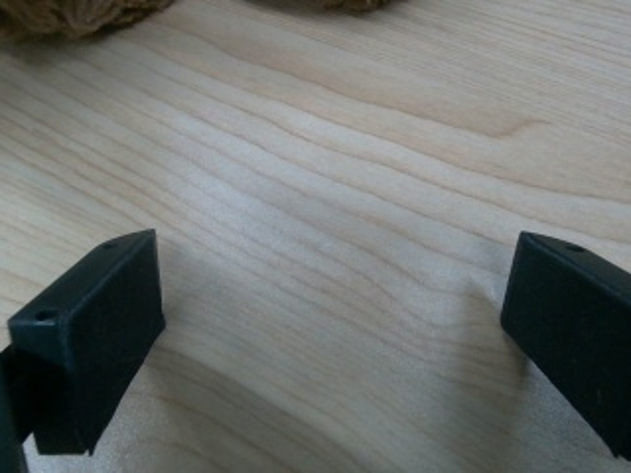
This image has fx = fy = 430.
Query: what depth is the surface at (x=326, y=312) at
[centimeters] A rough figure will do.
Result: 10cm
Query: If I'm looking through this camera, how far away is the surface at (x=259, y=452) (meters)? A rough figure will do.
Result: 0.09m
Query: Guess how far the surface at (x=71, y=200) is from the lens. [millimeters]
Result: 115mm
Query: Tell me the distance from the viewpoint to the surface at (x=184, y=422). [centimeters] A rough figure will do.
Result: 9cm
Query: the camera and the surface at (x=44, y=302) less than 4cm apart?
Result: no
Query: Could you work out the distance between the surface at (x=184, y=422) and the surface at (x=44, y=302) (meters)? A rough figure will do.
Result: 0.05m
